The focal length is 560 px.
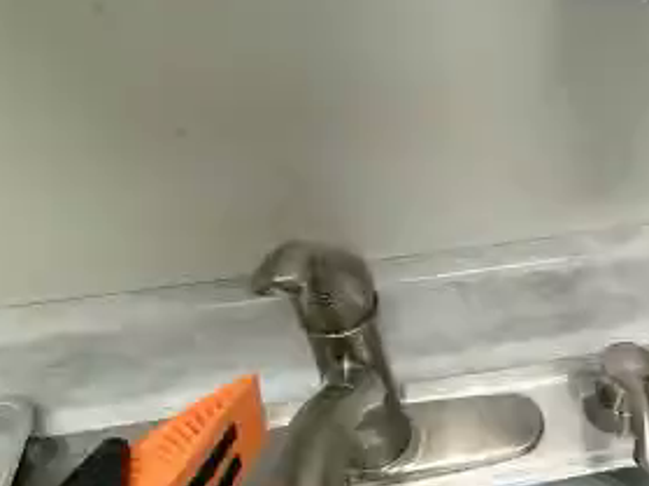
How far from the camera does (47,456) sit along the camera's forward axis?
0.480 meters

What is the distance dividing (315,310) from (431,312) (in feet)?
0.542

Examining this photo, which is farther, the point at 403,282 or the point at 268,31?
the point at 403,282

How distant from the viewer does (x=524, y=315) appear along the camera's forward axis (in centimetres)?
44.2

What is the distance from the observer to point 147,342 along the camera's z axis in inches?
18.49

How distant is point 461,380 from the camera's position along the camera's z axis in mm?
448

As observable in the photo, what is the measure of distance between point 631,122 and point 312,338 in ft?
0.857

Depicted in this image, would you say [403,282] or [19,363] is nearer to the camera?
[403,282]

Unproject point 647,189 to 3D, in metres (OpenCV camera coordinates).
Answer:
(0.249, -0.043, 0.388)

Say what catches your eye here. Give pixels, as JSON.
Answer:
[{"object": "brushed-metal faucet", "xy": [387, 417]}]

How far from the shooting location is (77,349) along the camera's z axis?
1.555 feet

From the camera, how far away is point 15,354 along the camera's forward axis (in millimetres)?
479

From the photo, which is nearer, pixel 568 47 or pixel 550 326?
pixel 568 47

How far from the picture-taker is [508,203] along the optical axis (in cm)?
40.4

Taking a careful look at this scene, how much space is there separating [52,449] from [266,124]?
0.308 m

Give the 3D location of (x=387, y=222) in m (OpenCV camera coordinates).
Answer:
(0.048, -0.015, 0.420)

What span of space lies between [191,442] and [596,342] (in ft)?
1.296

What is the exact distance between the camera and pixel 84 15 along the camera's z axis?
1.093ft
